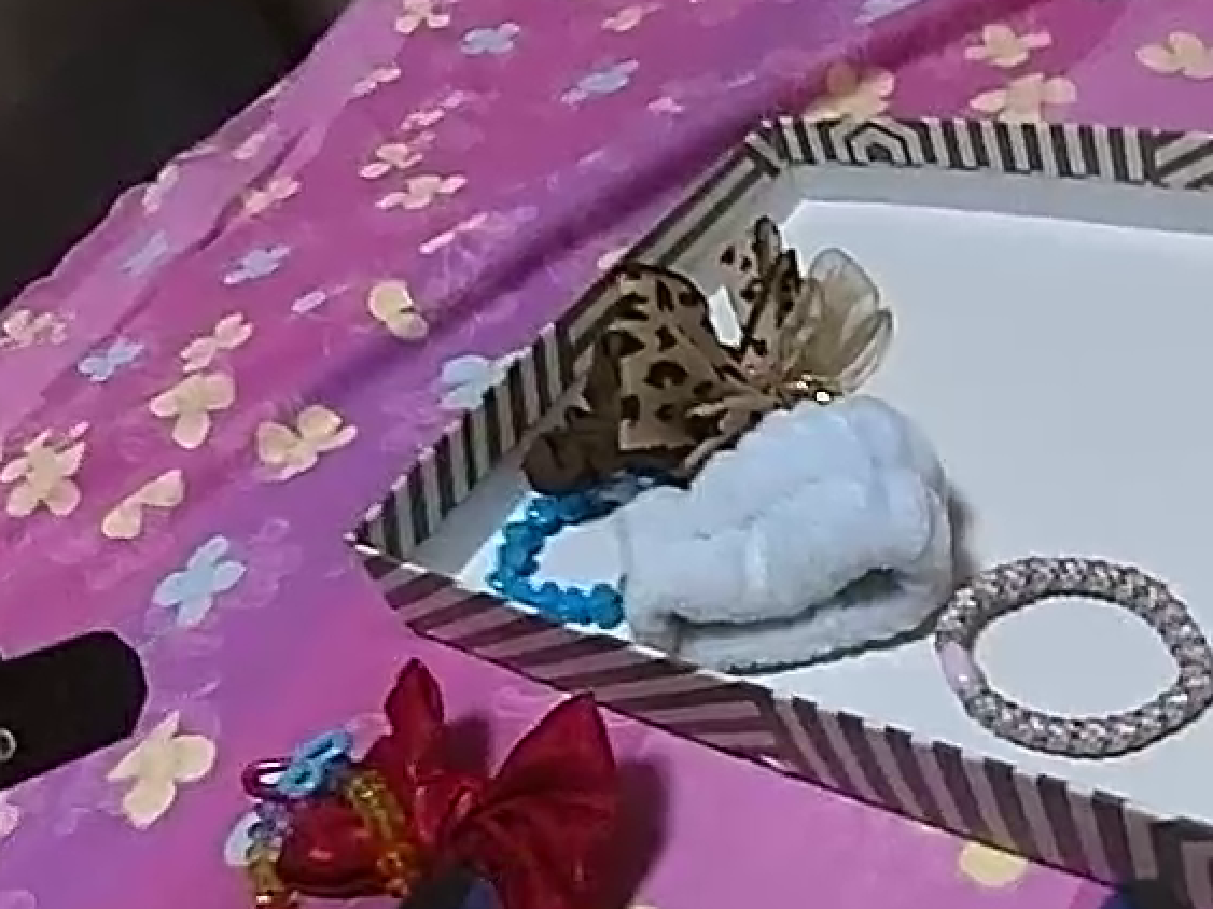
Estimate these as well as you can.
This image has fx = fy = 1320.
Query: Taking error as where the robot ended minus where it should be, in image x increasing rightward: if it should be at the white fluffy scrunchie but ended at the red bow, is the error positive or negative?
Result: negative
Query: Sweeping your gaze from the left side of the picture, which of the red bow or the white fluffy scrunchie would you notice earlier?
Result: the red bow
